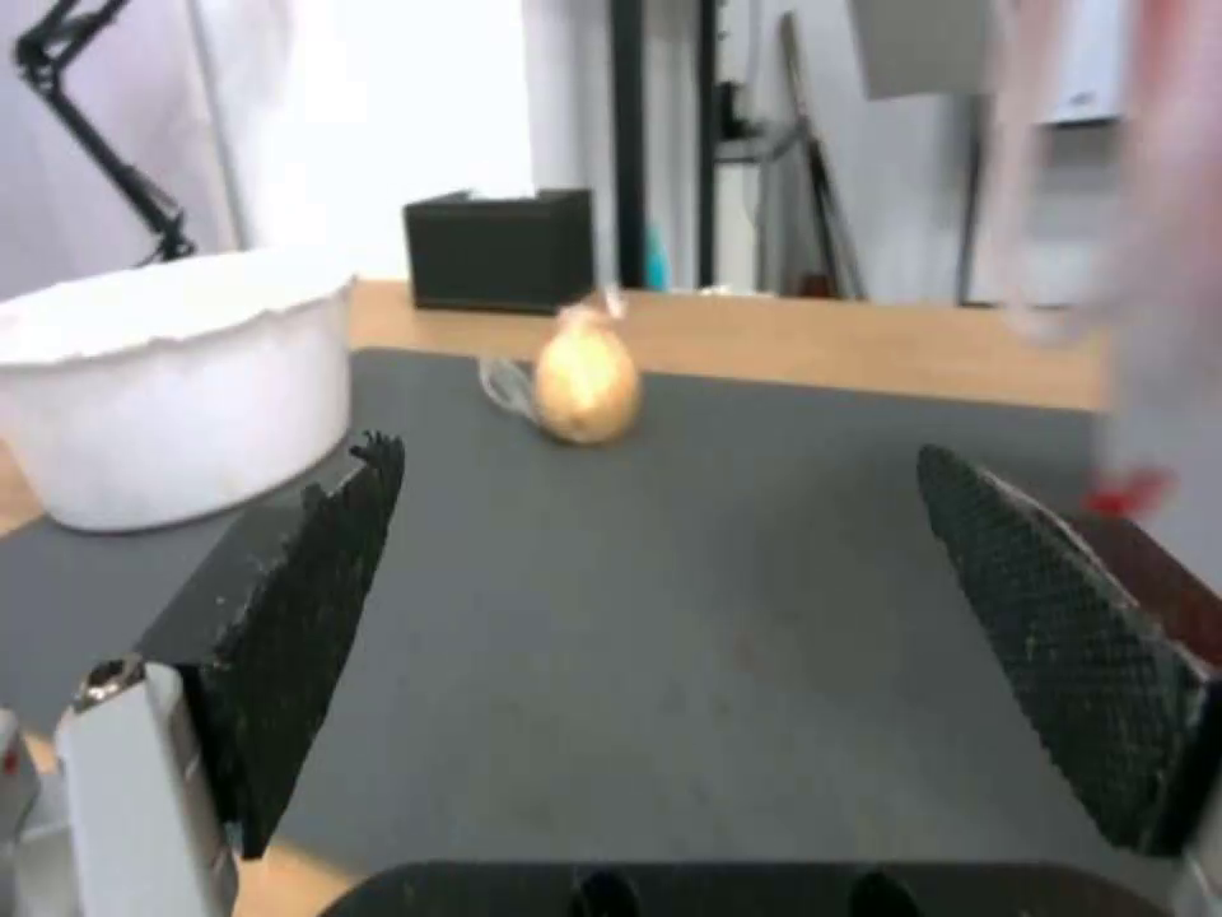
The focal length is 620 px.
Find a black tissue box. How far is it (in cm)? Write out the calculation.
Location: (519, 252)
Opposite edges: (409, 256), (592, 250)
Apparent span = sqrt((592 - 409)^2 + (256 - 250)^2) = 183 px
Physical span ≈ 22.2 cm
Distance from the camera = focal length * physical span / apparent span = 620 * 22.2 / 183 = 75.2 cm
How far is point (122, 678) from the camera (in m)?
0.068
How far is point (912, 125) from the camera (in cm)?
254.5
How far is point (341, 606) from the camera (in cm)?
9.8
